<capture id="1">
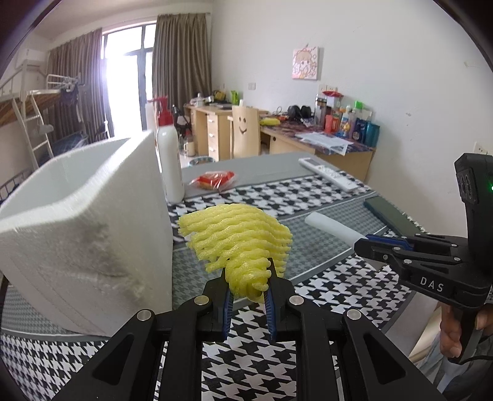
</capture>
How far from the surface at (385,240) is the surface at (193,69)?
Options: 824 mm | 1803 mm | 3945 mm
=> 3945 mm
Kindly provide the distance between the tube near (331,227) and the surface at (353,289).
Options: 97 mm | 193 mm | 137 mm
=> 97 mm
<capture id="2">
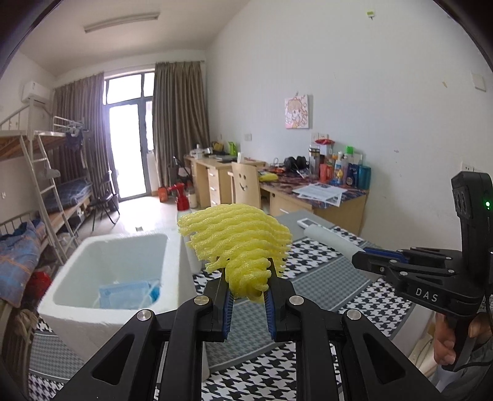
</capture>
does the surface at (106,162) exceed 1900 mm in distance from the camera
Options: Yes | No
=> Yes
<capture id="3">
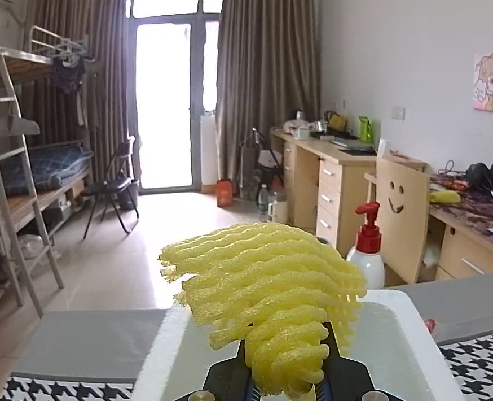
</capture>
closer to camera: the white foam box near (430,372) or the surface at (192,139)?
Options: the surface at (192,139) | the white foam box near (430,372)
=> the white foam box near (430,372)
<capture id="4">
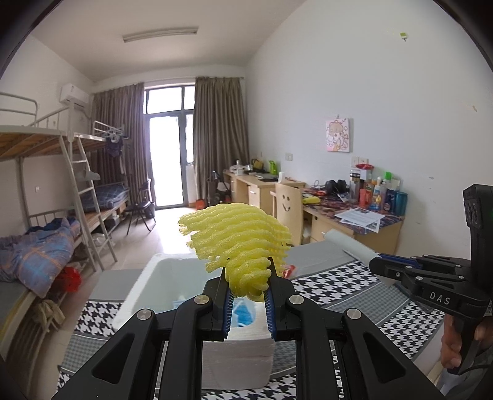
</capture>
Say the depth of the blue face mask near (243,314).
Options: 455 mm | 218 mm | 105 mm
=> 218 mm
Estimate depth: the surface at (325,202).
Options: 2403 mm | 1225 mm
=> 1225 mm
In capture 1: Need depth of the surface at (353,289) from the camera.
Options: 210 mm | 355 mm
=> 210 mm
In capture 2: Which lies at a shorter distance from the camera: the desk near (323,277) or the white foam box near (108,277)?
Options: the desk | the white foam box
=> the white foam box
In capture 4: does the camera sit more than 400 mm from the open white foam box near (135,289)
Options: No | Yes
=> No
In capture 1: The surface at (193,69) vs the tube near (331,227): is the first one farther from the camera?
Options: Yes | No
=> Yes
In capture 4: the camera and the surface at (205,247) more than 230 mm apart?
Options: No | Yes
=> No
